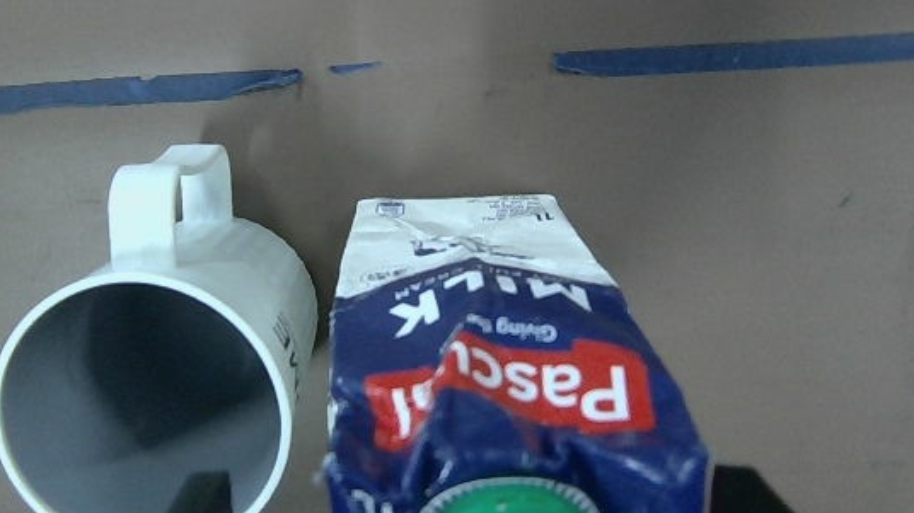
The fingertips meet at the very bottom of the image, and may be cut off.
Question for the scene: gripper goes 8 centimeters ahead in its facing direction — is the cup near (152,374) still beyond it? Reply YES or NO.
YES.
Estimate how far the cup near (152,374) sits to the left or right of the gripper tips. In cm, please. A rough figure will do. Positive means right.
-11
